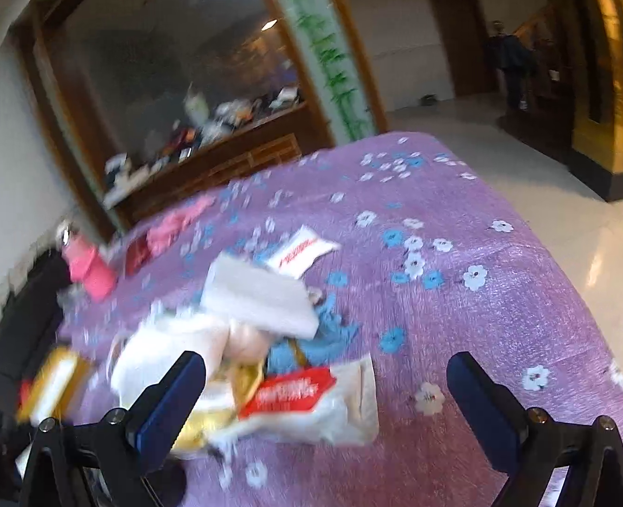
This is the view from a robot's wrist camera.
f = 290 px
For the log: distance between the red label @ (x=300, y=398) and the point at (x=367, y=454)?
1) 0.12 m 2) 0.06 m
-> 2
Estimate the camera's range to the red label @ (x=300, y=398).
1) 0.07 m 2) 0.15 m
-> 2
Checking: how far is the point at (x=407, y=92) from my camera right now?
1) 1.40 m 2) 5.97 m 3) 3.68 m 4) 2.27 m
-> 3
